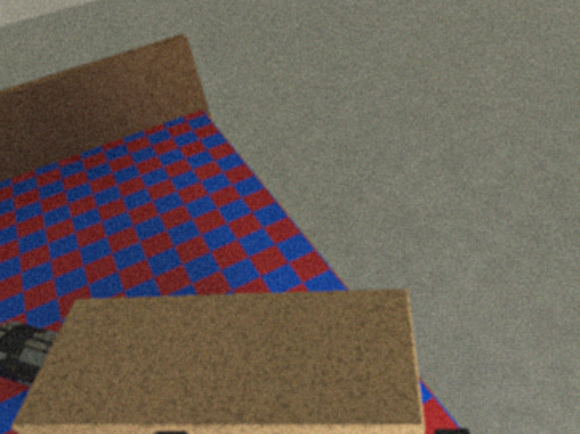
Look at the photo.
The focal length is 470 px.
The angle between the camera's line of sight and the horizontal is 42°.
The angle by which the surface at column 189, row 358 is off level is 0°.
